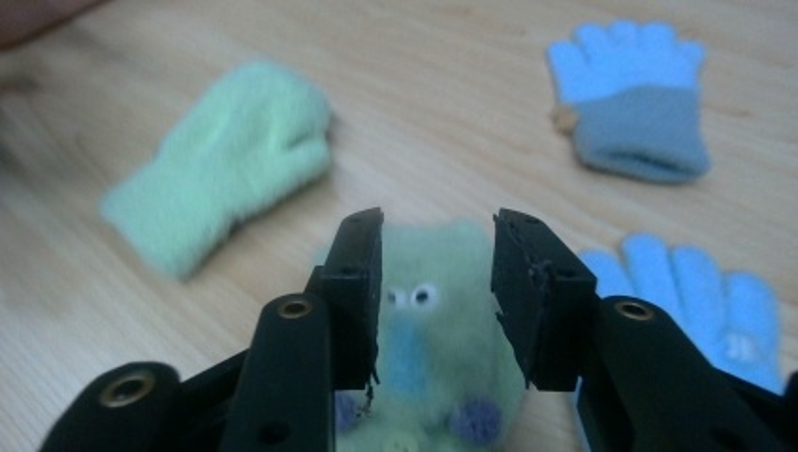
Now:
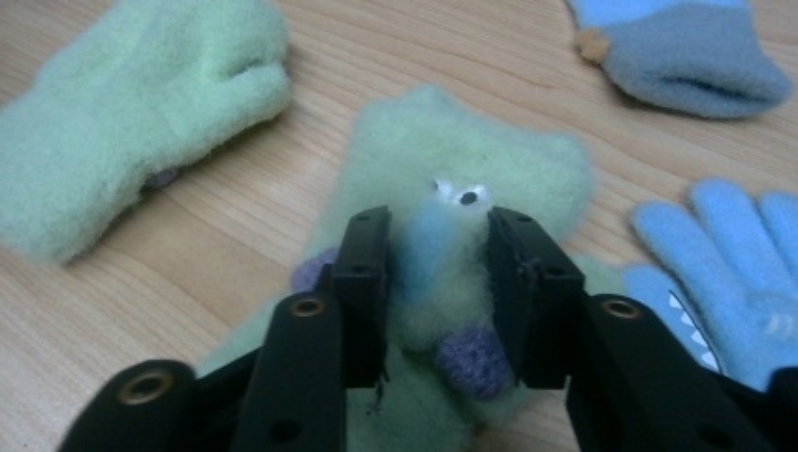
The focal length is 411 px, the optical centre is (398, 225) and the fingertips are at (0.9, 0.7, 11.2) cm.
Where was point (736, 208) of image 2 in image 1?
[653, 257]
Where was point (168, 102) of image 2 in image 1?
[248, 168]
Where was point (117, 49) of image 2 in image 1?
[214, 127]
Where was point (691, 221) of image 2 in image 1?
[617, 265]
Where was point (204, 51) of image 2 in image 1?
[272, 130]
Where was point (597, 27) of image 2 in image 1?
[571, 103]
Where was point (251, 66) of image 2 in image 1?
[303, 141]
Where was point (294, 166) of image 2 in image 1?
[332, 213]
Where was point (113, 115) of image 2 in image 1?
[213, 177]
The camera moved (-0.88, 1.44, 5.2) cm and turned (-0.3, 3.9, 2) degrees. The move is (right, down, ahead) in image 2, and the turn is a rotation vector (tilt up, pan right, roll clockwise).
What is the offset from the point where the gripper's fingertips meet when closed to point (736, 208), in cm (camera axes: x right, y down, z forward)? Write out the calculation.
In image 1: (653, 257)
Lens distortion: small
With the camera's turn undone = (653, 257) rotated by (0.3, -3.9, -2) degrees = (617, 246)
Disparity in x = 617 - 736 = -119 px
Pixels from centre = 617 - 398 = 219 px
Depth = (focal length × move right - pixels from centre × move ahead) / disparity = (411 × (-0.88) - 219 × 5.2) / (-119) = (-361.68 - 1138.8) / (-119) = -1500.48 / (-119) = 12.6 cm
Right of the camera = (x - centre x) × depth / focal length = (736 - 398) × 12.6 / 411 = 10.4 cm
Down from the camera = (y - centre y) × depth / focal length = (208 - 225) × 12.6 / 411 = -0.5 cm
Offset = (right, down, depth) - fingertips = (10.4, -0.5, 12.6) - (0.9, 0.7, 11.2) = (9.5, -1.2, 1.4) cm
Is that point where the fingertips would close? no
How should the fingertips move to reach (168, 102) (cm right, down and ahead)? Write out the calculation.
In image 1: (248, 168)
Lens distortion: small
With the camera's turn undone = (248, 168) rotated by (0.3, -3.9, -2) degrees = (213, 170)
Disparity in y = 170 - 102 = 68 px
Pixels from centre = 170 - 225 = -55 px
Depth = (focal length × move down - pixels from centre × move ahead) / disparity = (411 × 1.44 - (-55) × 5.2) / 68 = (591.84 - (-286)) / 68 = 877.84 / 68 = 12.9 cm
Right of the camera = (x - centre x) × depth / focal length = (168 - 398) × 12.9 / 411 = -7.2 cm
Down from the camera = (y - centre y) × depth / focal length = (102 - 225) × 12.9 / 411 = -3.9 cm
Offset = (right, down, depth) - fingertips = (-7.2, -3.9, 12.9) - (0.9, 0.7, 11.2) = (-8.1, -4.6, 1.7) cm
Is that point where the fingertips would close? no
